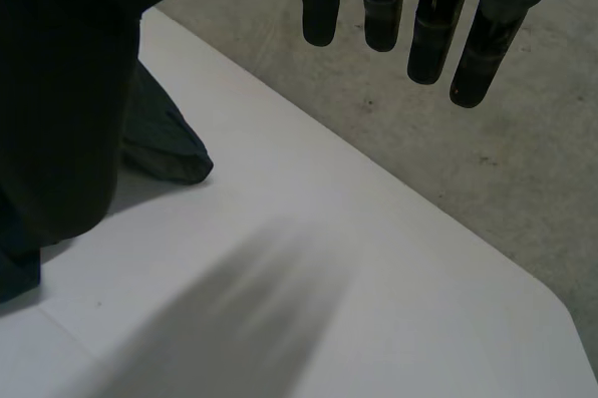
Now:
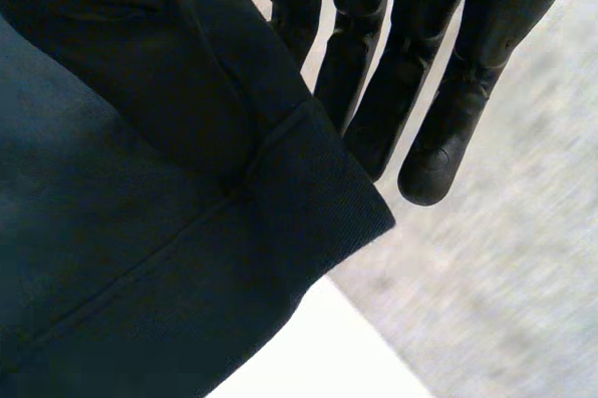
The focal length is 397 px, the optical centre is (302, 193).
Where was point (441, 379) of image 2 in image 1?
[434, 180]
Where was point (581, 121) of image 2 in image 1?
out of view
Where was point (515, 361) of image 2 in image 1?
[498, 145]
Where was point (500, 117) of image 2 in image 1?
out of view
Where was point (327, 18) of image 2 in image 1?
out of view
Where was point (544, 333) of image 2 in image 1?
[522, 112]
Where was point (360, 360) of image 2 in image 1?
[357, 173]
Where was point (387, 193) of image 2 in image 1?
[356, 13]
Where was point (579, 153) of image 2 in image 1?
out of view
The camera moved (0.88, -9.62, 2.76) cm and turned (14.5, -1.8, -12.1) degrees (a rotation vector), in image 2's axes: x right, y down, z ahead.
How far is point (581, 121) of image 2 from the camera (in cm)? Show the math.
Match in image 1: out of view, so can't triangulate
Depth ≈ 52.2 cm
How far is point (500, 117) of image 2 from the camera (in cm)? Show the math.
Match in image 1: out of view, so can't triangulate
Depth ≈ 56.5 cm
